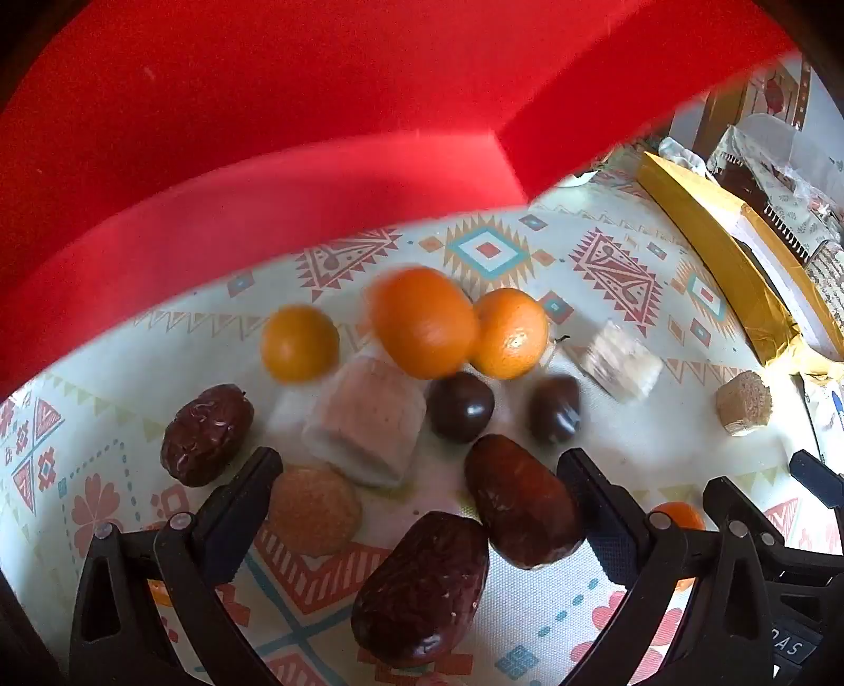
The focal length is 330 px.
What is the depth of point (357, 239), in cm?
19.8
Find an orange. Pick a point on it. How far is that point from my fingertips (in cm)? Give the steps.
Where the fingertips would meet: at (420, 440), depth ≈ 13.1 cm
Orange: at (514, 322), depth ≈ 11.3 cm
Ahead = object depth - fingertip depth = 11.3 - 13.1 = -1.8 cm
Right of the fingertips ≈ 3.4 cm
Down from the fingertips ≈ -4.7 cm
Distance = √(ahead² + right² + down²) = √((-1.8)² + 3.4² + (-4.7)²) = 6.1 cm
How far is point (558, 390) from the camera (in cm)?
10.6
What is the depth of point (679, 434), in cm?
11.7
